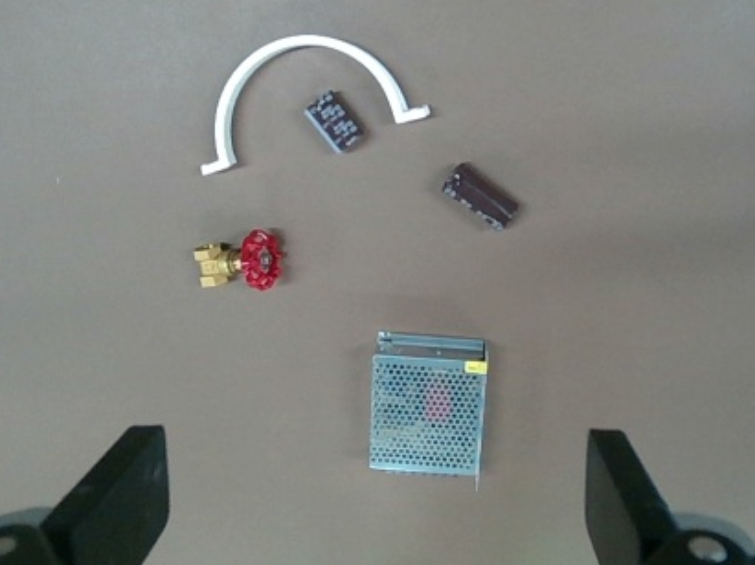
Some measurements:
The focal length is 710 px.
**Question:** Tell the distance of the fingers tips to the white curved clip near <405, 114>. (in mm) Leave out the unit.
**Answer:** 443

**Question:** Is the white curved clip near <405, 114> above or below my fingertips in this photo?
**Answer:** above

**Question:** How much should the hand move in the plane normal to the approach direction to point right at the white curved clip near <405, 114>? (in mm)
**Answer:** left 4; up 95

